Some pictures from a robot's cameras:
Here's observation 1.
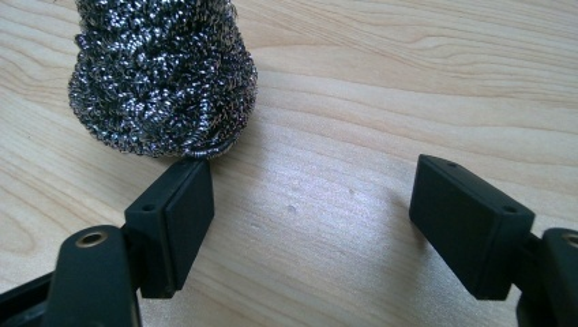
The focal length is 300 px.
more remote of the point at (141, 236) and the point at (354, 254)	The point at (354, 254).
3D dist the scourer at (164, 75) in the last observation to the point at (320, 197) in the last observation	6.6 centimeters.
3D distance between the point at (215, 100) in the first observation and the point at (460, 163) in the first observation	9.9 centimeters.
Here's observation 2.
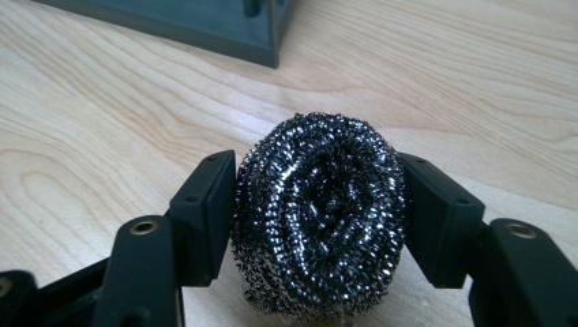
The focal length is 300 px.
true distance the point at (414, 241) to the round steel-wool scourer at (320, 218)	3.0 centimeters.
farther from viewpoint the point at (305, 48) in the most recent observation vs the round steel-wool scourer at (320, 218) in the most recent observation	The point at (305, 48) in the most recent observation.
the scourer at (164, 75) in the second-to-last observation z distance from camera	7.6 centimeters.
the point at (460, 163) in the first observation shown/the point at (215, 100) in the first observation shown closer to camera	The point at (215, 100) in the first observation shown.
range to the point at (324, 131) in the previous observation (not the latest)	12.5 centimeters.
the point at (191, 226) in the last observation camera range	7.1 centimeters.
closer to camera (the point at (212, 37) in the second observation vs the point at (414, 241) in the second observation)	The point at (414, 241) in the second observation.
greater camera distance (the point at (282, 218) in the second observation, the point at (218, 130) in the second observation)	The point at (218, 130) in the second observation.
